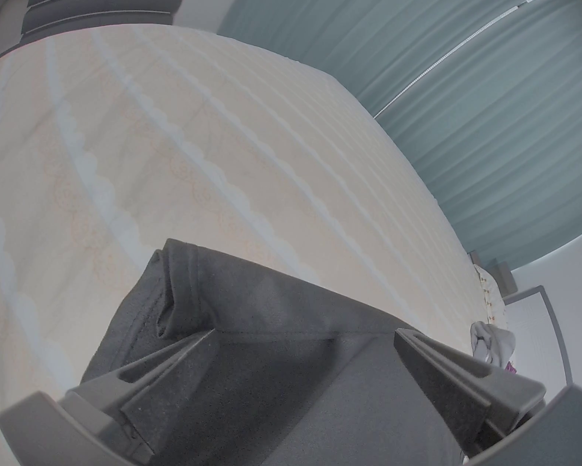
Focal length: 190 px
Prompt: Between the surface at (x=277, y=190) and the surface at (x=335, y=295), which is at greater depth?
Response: The surface at (x=277, y=190)

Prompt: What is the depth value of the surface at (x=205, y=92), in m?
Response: 0.197 m

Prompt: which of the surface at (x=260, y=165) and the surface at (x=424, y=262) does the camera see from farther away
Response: The surface at (x=424, y=262)

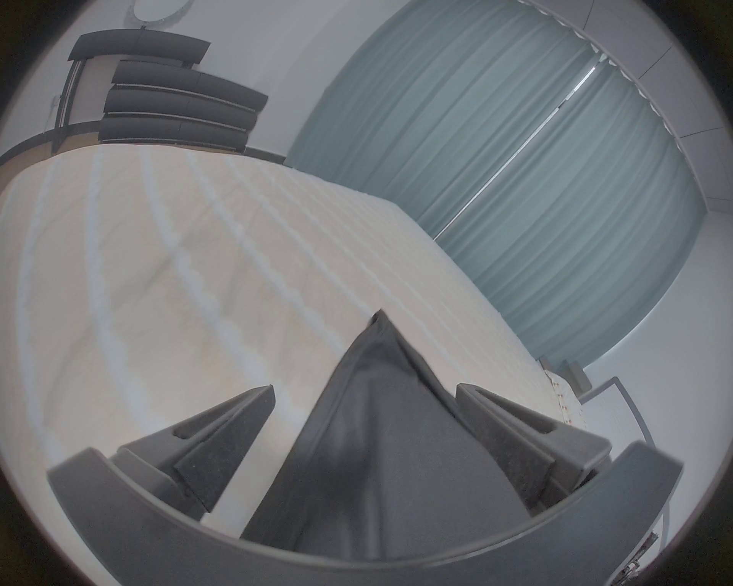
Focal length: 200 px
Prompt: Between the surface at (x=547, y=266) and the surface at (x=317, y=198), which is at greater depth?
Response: The surface at (x=547, y=266)

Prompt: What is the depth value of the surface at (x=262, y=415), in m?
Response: 0.077 m

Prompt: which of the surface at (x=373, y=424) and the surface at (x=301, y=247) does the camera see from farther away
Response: The surface at (x=301, y=247)

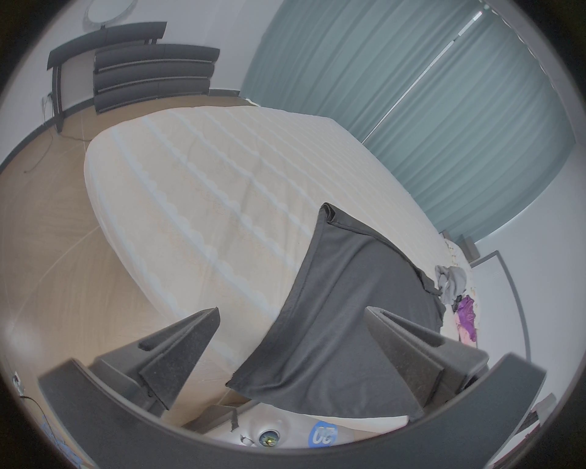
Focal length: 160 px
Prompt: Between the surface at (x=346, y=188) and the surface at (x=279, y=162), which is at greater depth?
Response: The surface at (x=346, y=188)

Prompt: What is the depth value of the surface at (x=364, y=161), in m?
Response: 0.823 m

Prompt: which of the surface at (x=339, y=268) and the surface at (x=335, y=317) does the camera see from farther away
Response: The surface at (x=339, y=268)

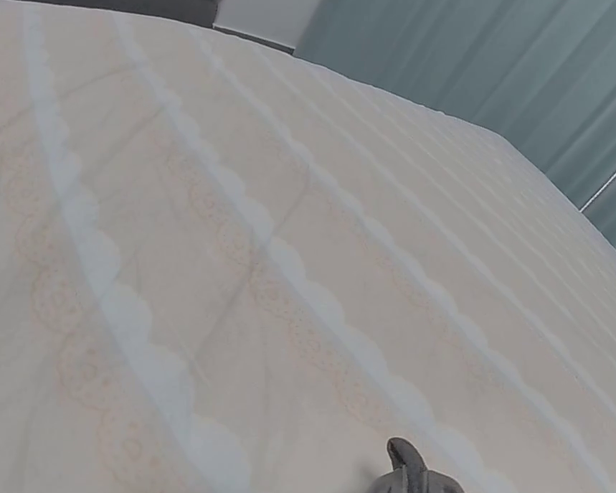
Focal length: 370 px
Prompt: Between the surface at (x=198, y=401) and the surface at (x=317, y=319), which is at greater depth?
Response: The surface at (x=317, y=319)

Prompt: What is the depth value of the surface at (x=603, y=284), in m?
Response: 0.445 m

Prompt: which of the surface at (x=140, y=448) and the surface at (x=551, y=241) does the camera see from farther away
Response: The surface at (x=551, y=241)

